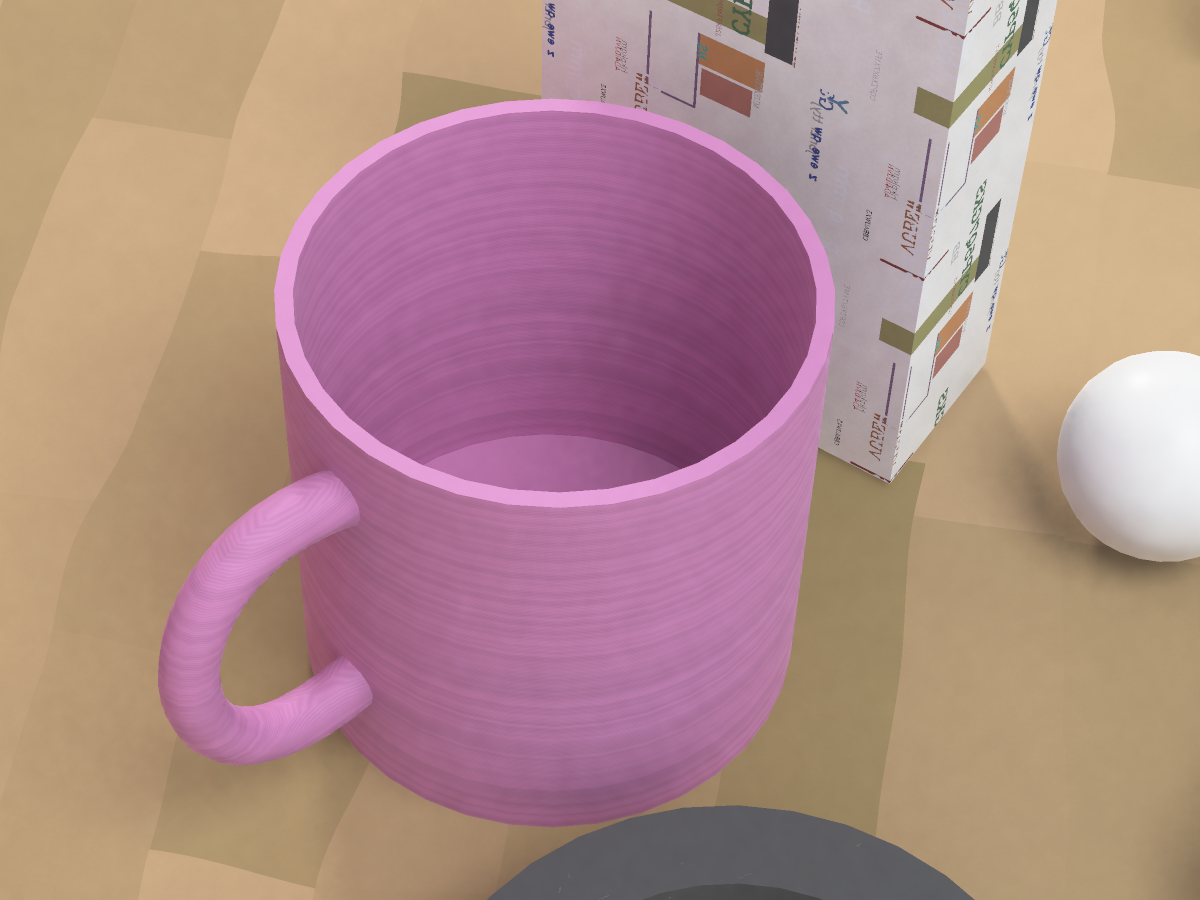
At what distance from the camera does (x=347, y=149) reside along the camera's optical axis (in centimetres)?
58.9

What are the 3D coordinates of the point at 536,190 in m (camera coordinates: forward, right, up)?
(0.481, -0.011, 0.046)

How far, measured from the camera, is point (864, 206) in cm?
48.3

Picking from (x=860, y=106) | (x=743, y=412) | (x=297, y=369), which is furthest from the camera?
(x=743, y=412)

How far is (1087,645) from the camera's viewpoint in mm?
507

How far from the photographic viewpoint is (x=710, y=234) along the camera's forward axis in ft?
1.56

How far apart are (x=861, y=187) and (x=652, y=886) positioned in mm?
129

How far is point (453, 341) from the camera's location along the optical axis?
505 millimetres

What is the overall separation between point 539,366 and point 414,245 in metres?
0.05

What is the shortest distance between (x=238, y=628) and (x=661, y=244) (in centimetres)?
10.7

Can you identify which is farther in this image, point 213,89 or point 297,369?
point 213,89

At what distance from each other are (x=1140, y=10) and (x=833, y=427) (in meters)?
0.16

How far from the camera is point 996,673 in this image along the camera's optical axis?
0.50 m

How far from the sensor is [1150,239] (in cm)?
57.7

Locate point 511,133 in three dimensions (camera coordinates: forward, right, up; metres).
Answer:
(0.470, -0.015, 0.055)

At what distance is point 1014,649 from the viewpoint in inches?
19.93

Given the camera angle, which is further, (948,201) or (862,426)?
(862,426)
